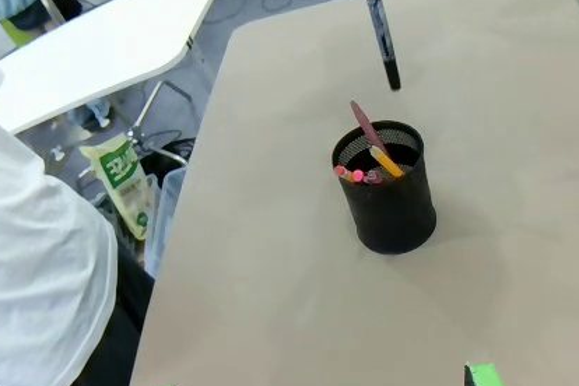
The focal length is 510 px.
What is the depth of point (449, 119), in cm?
58.2
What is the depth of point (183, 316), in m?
0.520
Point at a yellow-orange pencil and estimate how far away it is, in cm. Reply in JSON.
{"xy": [376, 153], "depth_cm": 41.9}
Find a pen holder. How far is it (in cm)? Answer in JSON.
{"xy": [395, 217], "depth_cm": 44.6}
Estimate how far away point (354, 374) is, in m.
0.429
